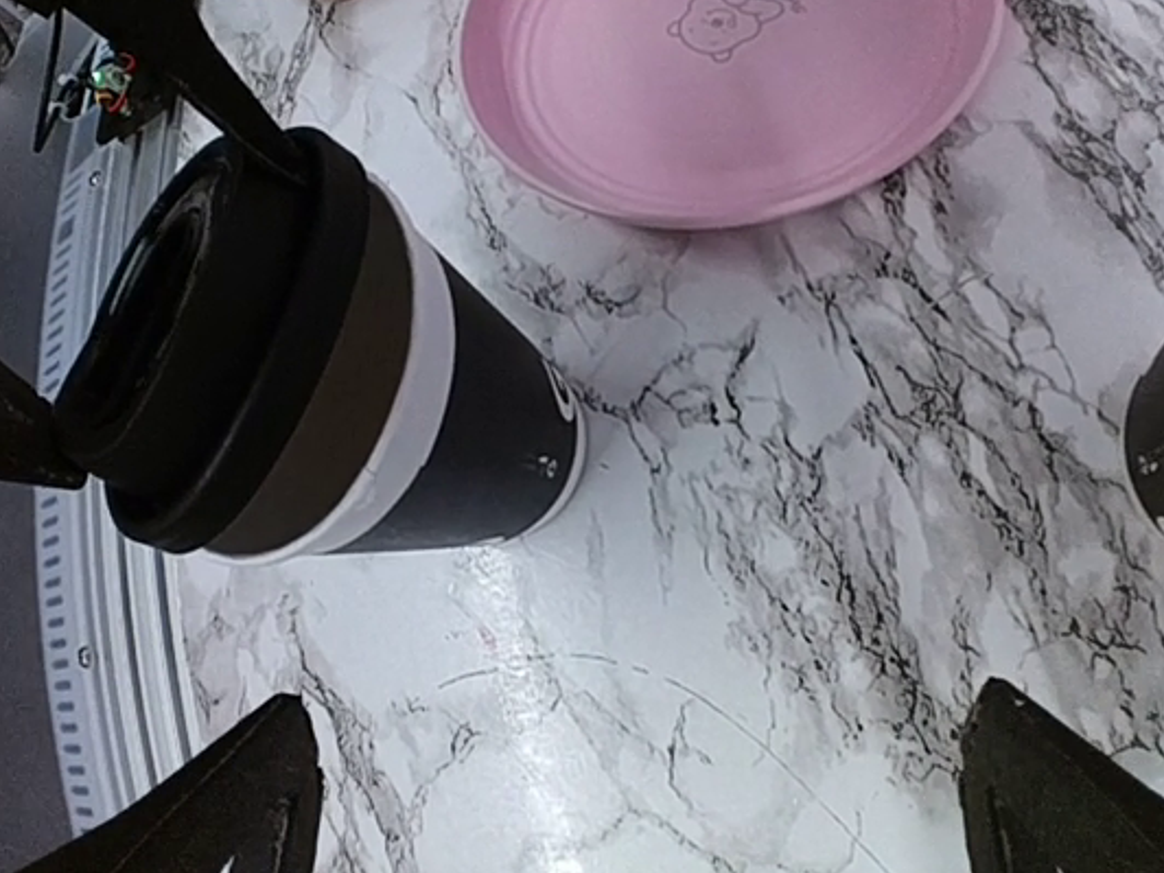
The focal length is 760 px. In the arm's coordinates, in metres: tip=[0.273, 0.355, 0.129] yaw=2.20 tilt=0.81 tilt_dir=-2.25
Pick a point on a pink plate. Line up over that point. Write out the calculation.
Pink plate: at (718, 36)
Spot straight below the gripper: (748, 672)
Gap right in the image ≈ 0.003 m
Gap up in the image ≈ 0.215 m
Image right, in the arm's axes = (cos(yaw), sin(yaw)) = (cos(2.20), sin(2.20)) = (-0.589, 0.808)
Image up, in the arm's axes = (-sin(yaw), cos(yaw)) = (-0.808, -0.589)
Move = gap right × image right + gap up × image up = 0.003 × (-0.589, 0.808) + 0.215 × (-0.808, -0.589) = (-0.175, -0.124) m
Target = tip + move = (0.273, 0.355) + (-0.175, -0.124) = (0.098, 0.231) m
Distance to move = √((-0.175)² + (-0.124)²) = 0.214 m
Lined up before moving (within 0.02 m)? 0.214 ≥ 0.02, so no
